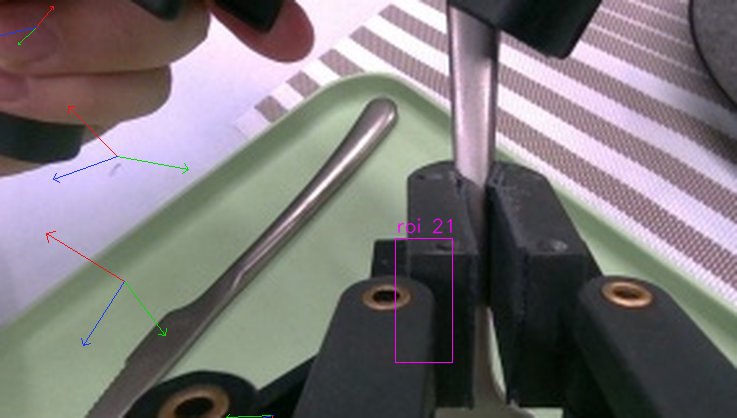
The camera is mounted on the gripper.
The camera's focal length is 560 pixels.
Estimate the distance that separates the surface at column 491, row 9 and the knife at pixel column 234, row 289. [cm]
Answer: approx 18.8 cm
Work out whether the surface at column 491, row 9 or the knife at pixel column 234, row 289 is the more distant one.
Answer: The knife at pixel column 234, row 289, it's more distant.
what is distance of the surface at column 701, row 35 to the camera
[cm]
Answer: 21.8 cm or so.
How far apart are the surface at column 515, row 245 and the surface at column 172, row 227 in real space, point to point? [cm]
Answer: It's about 22.4 cm.
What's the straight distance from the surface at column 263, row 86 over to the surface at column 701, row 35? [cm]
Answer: 22.4 cm or so.
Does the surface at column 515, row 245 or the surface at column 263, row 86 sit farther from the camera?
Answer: Probably the surface at column 263, row 86.
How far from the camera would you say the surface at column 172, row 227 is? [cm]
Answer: Close to 27.3 cm.
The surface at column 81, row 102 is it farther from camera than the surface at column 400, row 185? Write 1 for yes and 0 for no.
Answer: 0
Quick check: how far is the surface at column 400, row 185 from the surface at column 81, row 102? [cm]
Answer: roughly 13.1 cm
